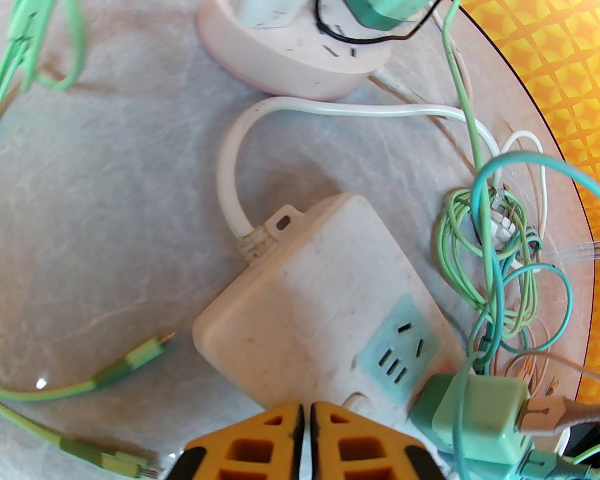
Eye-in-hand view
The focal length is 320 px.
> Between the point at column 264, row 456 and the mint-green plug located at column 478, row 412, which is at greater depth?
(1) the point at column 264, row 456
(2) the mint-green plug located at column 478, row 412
(2)
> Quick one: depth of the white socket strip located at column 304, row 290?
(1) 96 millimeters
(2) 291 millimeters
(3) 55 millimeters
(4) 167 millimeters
(1)
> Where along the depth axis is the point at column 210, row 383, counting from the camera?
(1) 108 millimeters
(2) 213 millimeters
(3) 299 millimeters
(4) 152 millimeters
(1)
